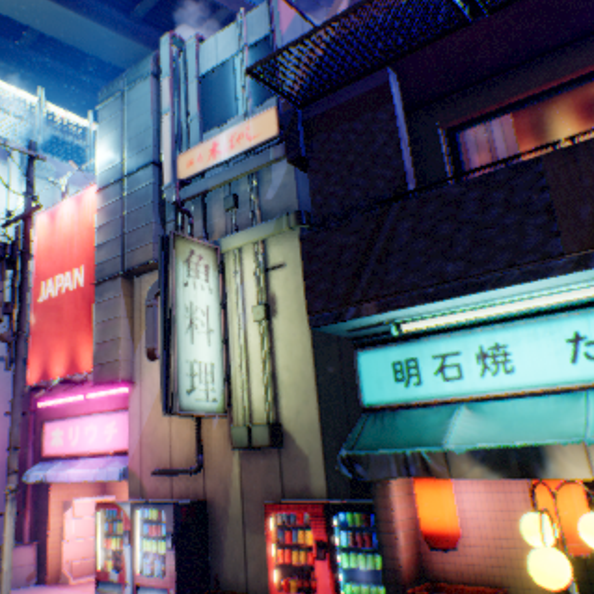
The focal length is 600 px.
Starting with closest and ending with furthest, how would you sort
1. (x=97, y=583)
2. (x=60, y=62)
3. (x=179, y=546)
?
(x=179, y=546) → (x=97, y=583) → (x=60, y=62)

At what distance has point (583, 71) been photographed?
7536mm

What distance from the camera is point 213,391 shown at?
11.1m

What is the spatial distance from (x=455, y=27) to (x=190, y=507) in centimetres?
896

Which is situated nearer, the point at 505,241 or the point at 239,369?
the point at 505,241

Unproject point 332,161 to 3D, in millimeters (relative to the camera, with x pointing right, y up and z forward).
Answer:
(409, 1786, 7790)

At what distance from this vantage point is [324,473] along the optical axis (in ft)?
33.8

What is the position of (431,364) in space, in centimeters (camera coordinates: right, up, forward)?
(154, -77, 759)

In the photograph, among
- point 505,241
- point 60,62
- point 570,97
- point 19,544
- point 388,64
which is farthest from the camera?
point 60,62

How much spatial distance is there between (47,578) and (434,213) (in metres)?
13.9

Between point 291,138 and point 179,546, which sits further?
point 179,546

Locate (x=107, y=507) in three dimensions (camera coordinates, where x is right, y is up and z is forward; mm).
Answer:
(-3865, -4192, 11777)

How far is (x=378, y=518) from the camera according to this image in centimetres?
780

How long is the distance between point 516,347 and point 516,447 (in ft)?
4.15

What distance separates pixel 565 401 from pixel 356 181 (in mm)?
3288

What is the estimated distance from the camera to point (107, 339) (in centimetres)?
1344

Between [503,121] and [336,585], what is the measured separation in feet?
22.2

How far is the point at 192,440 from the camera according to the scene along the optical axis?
1205cm

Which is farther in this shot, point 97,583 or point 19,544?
point 19,544

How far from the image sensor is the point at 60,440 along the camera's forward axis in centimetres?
1520

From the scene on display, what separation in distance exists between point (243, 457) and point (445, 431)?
5269 mm

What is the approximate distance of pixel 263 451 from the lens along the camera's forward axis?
11049mm

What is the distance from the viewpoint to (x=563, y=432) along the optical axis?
629cm
